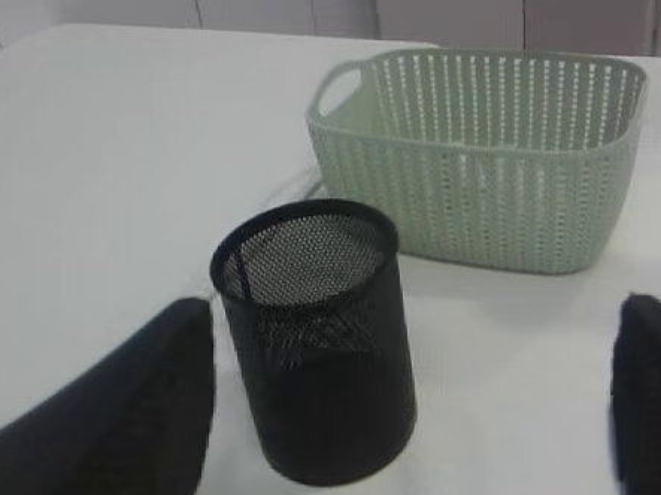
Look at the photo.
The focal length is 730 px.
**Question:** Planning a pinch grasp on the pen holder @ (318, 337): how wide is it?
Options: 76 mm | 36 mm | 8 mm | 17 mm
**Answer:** 76 mm

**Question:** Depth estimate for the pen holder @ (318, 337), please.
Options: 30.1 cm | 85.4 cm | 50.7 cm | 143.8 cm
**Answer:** 30.1 cm

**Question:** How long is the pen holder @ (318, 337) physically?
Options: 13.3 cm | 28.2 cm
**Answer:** 13.3 cm

